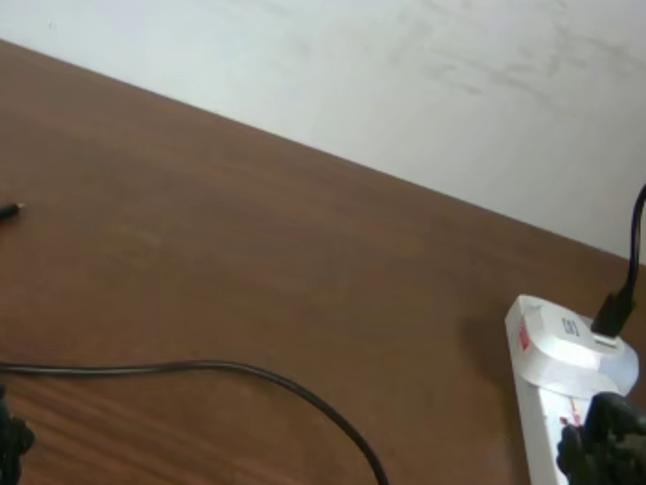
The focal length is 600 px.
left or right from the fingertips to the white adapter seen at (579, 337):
right
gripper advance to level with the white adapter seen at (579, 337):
0.217 m
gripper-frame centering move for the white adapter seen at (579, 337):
right by 0.164 m; down by 0.151 m
